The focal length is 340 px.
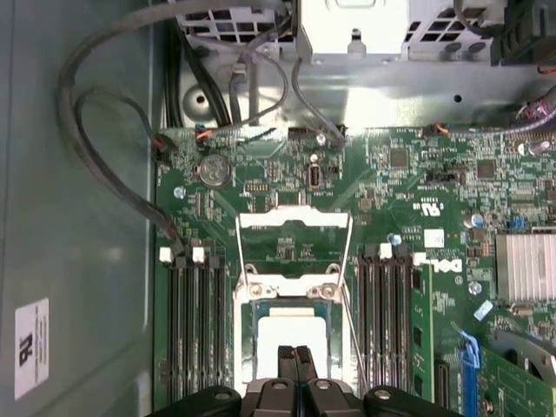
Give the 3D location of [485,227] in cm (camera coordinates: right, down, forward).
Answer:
(13.7, 1.0, 22.5)

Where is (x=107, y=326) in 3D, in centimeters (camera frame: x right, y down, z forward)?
(-8.6, 5.7, 17.1)

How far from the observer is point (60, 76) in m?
0.133

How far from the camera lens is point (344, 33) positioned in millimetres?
149

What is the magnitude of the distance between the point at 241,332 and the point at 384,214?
12.1 centimetres

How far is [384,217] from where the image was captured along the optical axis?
0.227m

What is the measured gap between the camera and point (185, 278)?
0.222m

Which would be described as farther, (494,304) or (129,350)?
(494,304)

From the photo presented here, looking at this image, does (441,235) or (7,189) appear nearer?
(7,189)

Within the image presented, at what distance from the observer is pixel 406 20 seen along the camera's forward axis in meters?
0.150

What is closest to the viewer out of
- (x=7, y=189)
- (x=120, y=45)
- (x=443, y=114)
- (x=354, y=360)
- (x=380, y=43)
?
(x=7, y=189)

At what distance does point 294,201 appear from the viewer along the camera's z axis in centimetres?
22.8

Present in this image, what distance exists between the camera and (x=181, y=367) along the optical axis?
0.727 ft

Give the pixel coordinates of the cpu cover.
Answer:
[295, 213]

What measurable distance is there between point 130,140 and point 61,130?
64 millimetres

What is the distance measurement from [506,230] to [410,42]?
0.144 metres

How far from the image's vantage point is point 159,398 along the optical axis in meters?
0.221

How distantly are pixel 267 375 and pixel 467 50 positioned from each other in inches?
10.40
